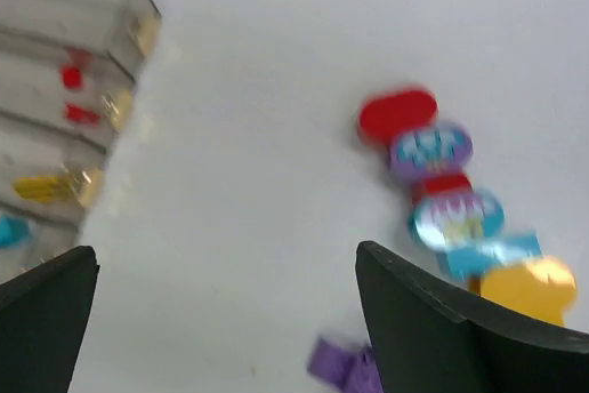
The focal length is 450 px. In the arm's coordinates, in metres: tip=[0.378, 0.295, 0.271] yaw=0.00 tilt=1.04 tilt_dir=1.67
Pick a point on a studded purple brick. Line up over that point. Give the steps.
Studded purple brick: at (331, 362)
Going straight down, the gripper lands at: (283, 259)
Gap right in the image ≈ 0.039 m
Gap up in the image ≈ -0.086 m
Image right, in the arm's axes = (cos(yaw), sin(yaw)) = (cos(0.00), sin(0.00)) = (1.000, 0.000)
Image up, in the arm's axes = (-sin(yaw), cos(yaw)) = (0.000, 1.000)
Move = gap right * image right + gap up * image up = 0.039 * (1.000, 0.000) + (-0.086) * (0.000, 1.000) = (0.039, -0.086) m
Goal = tip + move = (0.378, 0.295) + (0.039, -0.086) = (0.417, 0.209) m
Distance to move = sqrt(0.039^2 + (-0.086)^2) = 0.094 m
Lined up already (within 0.02 m)? 0.094 >= 0.02, so no
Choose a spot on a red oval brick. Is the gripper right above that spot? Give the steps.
Red oval brick: at (400, 111)
Going straight down, the gripper lands at: (283, 259)
Gap right in the image ≈ 0.100 m
Gap up in the image ≈ 0.118 m
Image right, in the arm's axes = (cos(yaw), sin(yaw)) = (cos(0.00), sin(0.00)) = (1.000, 0.000)
Image up, in the arm's axes = (-sin(yaw), cos(yaw)) = (0.000, 1.000)
Move = gap right * image right + gap up * image up = 0.100 * (1.000, 0.000) + 0.118 * (0.000, 1.000) = (0.100, 0.118) m
Goal = tip + move = (0.378, 0.295) + (0.100, 0.118) = (0.478, 0.413) m
Distance to move = sqrt(0.100^2 + 0.118^2) = 0.155 m
Lined up (within 0.02 m)? 0.155 >= 0.02, so no
